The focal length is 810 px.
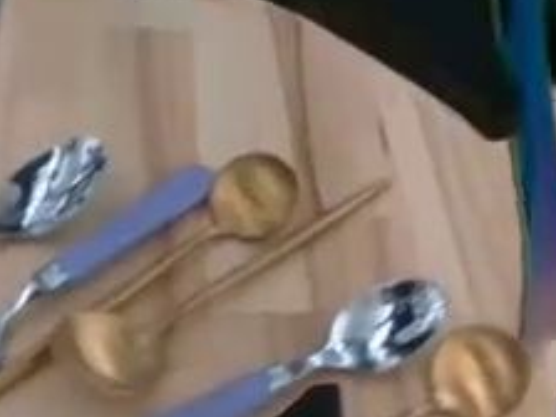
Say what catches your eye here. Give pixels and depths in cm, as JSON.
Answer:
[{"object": "slim iridescent utensil", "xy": [532, 95], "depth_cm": 9.4}]

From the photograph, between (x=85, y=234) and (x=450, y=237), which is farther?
(x=450, y=237)

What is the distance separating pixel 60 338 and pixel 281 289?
0.293ft

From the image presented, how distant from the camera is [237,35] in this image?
43.9 cm

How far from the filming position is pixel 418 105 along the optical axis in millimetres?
423

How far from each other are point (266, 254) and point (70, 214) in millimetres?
81

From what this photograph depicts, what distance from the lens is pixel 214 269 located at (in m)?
0.34

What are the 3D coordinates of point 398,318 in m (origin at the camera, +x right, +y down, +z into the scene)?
(0.048, 0.043, 0.311)

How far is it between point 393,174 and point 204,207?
0.304ft

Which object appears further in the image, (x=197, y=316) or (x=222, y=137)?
(x=222, y=137)

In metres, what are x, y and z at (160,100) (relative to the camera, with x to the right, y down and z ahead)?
(-0.054, -0.051, 0.400)

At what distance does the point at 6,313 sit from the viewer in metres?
0.31

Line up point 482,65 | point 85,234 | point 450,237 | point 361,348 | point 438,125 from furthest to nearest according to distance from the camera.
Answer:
point 438,125
point 450,237
point 85,234
point 361,348
point 482,65

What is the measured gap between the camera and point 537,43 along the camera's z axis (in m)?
0.09

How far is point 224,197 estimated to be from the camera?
1.149 ft

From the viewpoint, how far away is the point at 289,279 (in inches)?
13.34

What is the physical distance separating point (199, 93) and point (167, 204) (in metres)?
0.08

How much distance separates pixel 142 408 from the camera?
0.29 m
